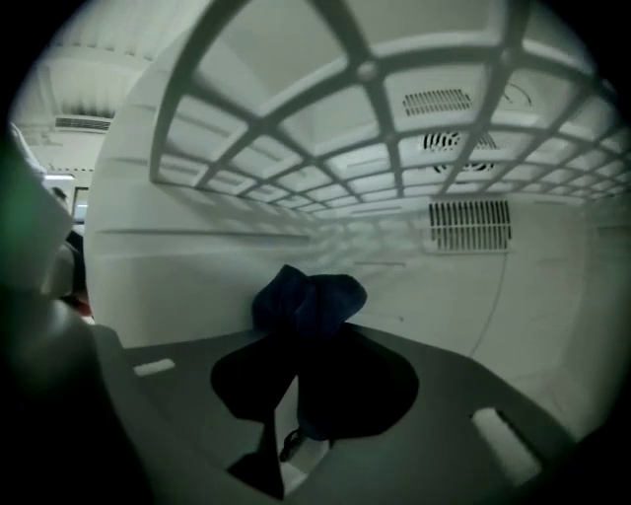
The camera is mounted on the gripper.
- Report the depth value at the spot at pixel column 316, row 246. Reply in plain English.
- The spot at pixel column 316, row 246 lies at roughly 188 mm from the camera.
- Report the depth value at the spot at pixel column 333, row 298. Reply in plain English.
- The spot at pixel column 333, row 298 lies at roughly 95 mm from the camera.
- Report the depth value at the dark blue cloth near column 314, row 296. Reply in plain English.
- The dark blue cloth near column 314, row 296 lies at roughly 95 mm from the camera.
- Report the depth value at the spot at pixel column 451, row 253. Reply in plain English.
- The spot at pixel column 451, row 253 lies at roughly 118 mm from the camera.
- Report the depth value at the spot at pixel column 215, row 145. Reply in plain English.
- The spot at pixel column 215, row 145 lies at roughly 83 mm from the camera.
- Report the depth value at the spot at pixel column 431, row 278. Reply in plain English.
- The spot at pixel column 431, row 278 lies at roughly 128 mm from the camera.
